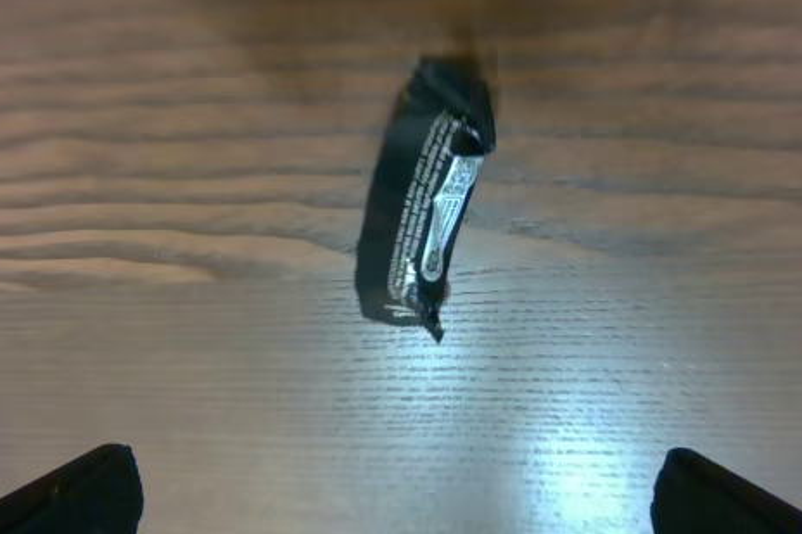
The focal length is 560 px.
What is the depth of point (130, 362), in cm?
21.9
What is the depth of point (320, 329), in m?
0.202
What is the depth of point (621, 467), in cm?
20.4
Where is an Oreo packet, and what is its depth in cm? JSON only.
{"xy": [439, 140], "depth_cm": 15.3}
